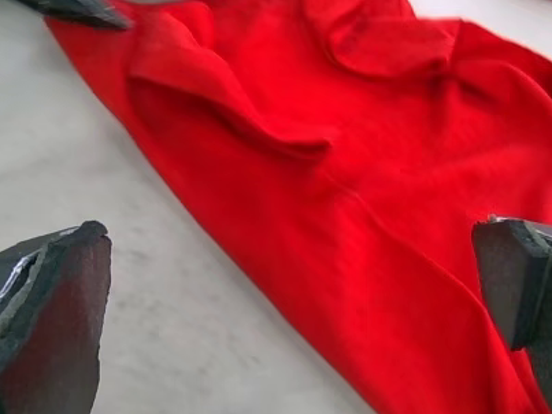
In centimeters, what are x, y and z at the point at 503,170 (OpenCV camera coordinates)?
(10.6, -1.7, 25.5)

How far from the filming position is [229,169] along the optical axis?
22.4 cm

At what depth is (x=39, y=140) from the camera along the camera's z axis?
221 mm

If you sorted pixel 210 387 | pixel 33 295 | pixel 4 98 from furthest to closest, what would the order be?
pixel 4 98, pixel 210 387, pixel 33 295

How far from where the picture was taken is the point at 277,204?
0.709 ft

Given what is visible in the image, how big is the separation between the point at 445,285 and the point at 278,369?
0.222ft

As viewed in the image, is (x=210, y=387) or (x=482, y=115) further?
(x=482, y=115)

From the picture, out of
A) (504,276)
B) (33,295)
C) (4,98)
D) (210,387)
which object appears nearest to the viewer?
(33,295)

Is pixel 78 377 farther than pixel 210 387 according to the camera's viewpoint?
No

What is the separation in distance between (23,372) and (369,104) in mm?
241

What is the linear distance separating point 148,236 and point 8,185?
0.06 meters

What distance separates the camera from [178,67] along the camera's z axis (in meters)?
0.23

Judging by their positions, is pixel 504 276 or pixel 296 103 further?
pixel 296 103

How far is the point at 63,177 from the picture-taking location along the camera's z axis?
0.697 ft

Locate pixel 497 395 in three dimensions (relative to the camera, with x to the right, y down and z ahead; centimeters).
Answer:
(7.0, 5.9, 17.5)

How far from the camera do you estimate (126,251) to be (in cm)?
19.8

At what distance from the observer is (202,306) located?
0.19 metres

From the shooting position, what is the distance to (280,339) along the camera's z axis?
189mm

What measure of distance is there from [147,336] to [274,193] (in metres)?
0.07

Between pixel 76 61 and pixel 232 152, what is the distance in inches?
3.72

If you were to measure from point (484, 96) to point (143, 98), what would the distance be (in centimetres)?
18.0

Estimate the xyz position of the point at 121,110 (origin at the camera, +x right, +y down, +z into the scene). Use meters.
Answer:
(-0.070, -0.044, 0.237)

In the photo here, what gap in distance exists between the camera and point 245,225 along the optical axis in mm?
211
